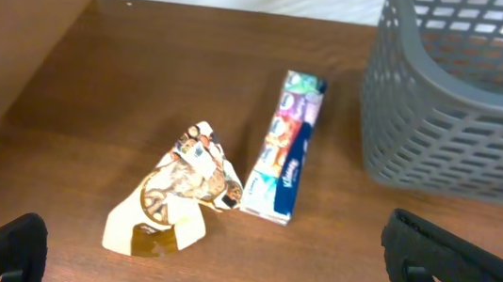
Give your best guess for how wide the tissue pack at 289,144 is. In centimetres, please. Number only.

6.8

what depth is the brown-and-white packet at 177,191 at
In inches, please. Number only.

17.7

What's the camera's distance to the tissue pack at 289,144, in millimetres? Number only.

473

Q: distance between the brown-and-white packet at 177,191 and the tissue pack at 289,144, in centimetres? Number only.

18.4

